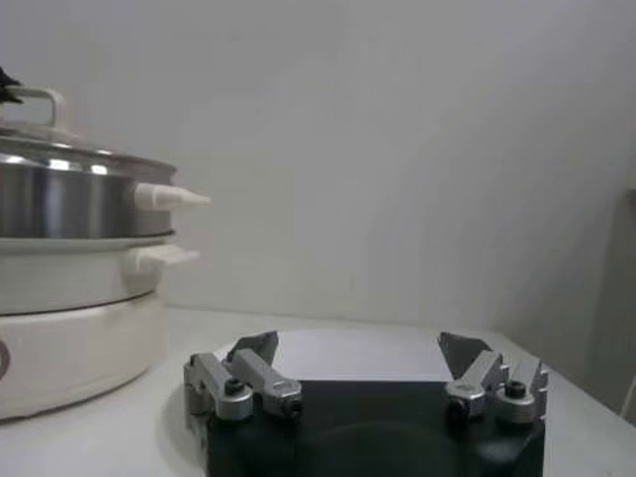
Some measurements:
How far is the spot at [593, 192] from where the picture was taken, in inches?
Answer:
I'd say 29.1 in.
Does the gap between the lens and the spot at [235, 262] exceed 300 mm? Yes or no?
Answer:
yes
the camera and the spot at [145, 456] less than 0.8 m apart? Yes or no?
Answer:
yes
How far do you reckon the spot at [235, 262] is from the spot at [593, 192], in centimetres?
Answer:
Close to 64.9 cm.
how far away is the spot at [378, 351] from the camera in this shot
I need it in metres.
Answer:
The depth is 0.556 m.
